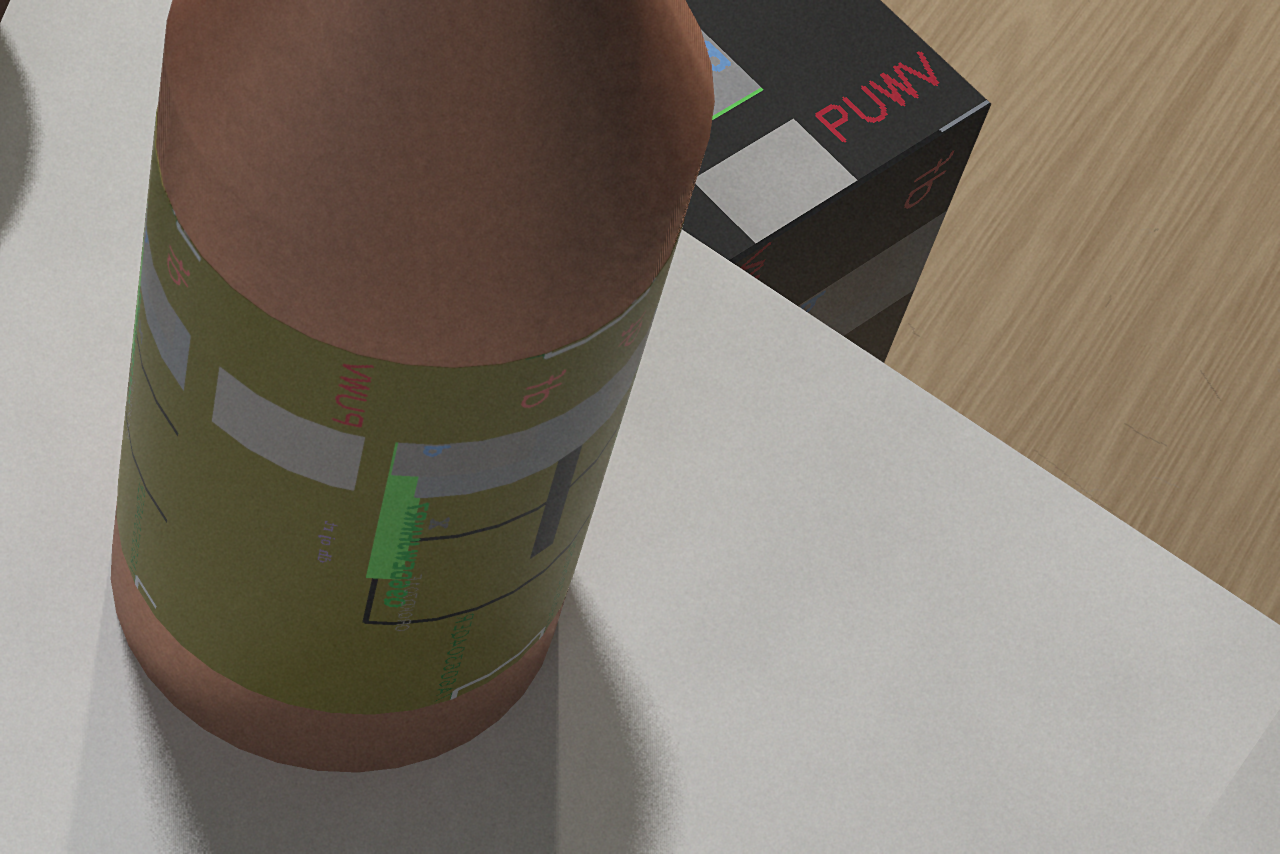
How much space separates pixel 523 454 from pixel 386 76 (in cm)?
5.7

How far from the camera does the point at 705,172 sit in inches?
23.01

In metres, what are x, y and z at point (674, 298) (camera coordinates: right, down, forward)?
(0.005, -0.018, 0.481)

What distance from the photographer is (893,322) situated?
2.157 ft

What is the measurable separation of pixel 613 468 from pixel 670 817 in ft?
0.18

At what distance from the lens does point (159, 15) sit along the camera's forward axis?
493 mm

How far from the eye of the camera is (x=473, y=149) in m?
0.34

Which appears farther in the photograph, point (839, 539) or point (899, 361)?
point (899, 361)

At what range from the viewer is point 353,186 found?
0.34 m

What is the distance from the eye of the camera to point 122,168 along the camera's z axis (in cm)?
47.6

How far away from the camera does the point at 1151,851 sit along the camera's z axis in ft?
1.45

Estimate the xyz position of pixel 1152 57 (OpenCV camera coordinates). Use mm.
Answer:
(139, -100, 913)

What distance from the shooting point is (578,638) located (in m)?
0.45

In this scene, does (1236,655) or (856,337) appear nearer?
(1236,655)

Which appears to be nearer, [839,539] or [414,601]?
[414,601]

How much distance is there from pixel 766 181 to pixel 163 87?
240mm

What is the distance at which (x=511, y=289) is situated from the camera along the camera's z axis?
0.35m

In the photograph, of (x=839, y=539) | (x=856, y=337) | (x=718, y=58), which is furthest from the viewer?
(x=856, y=337)

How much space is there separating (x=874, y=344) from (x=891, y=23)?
7.4 centimetres

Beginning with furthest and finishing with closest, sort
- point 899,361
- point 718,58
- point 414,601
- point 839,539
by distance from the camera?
point 899,361 > point 718,58 > point 839,539 > point 414,601

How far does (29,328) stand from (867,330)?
0.756 feet

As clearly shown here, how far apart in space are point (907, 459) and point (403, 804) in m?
0.09

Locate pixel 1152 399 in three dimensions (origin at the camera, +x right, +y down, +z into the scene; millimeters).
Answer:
(128, -7, 845)
